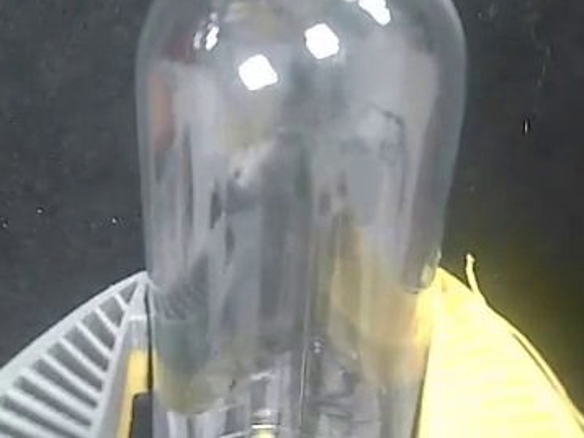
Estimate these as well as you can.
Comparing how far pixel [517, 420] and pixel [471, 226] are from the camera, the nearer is pixel [517, 420].
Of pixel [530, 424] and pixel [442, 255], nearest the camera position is pixel [530, 424].
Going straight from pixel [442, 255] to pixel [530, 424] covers 112 millimeters.
